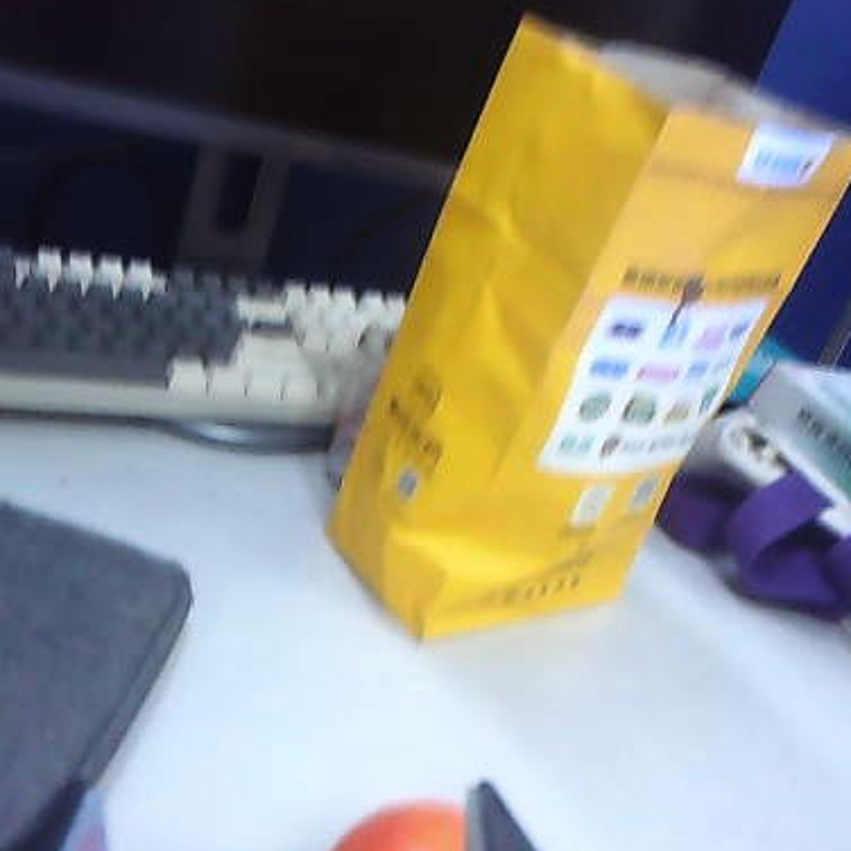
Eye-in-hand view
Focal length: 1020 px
**Question:** The gripper needs to line up with the bag at (637, 213); what side-to-side move does that take? A rough figure will do.
**Answer:** 106mm right to line up with the bag at (637, 213).

**Question:** How much approach distance remains between the fingertips and the bag at (637, 213)? A rough figure will do.
**Answer:** 319mm.

